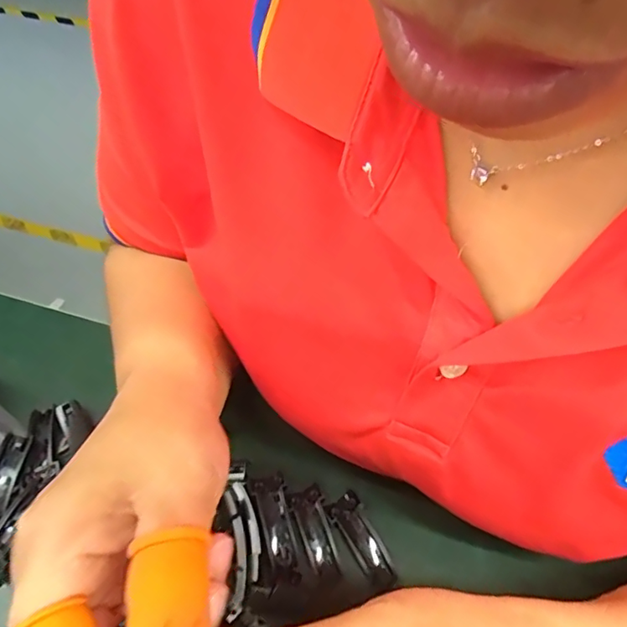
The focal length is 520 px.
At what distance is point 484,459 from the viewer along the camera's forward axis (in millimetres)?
227

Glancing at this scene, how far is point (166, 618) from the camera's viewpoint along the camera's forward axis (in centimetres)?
14.0

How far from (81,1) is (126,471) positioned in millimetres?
2662

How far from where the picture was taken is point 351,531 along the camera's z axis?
0.32 meters

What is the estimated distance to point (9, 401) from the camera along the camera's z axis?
0.37 meters

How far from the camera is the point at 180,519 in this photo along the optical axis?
0.513 ft

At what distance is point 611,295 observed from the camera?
17.4cm

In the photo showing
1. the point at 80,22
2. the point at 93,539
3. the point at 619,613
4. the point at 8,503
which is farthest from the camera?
the point at 80,22

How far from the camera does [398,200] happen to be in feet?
0.62

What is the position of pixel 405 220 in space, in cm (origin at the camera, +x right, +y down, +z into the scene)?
(3.4, -3.5, 19.2)

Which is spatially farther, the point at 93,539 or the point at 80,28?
the point at 80,28

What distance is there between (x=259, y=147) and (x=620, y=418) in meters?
0.18

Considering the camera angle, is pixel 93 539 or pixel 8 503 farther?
pixel 8 503

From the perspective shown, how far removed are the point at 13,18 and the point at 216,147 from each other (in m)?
2.60

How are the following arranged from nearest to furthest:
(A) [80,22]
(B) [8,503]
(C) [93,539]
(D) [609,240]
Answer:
(C) [93,539], (D) [609,240], (B) [8,503], (A) [80,22]

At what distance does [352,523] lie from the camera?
326 millimetres

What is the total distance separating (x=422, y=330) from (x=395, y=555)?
0.548ft

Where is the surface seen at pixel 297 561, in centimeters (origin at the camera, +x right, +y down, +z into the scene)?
(-1.0, 14.9, 31.1)

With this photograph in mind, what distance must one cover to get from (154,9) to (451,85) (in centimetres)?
16.7

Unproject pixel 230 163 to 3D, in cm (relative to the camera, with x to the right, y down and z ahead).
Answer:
(-3.5, -6.4, 22.1)

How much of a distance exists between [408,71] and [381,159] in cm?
9.7

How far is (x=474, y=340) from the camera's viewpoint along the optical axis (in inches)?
8.37

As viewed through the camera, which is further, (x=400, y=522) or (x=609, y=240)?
(x=400, y=522)
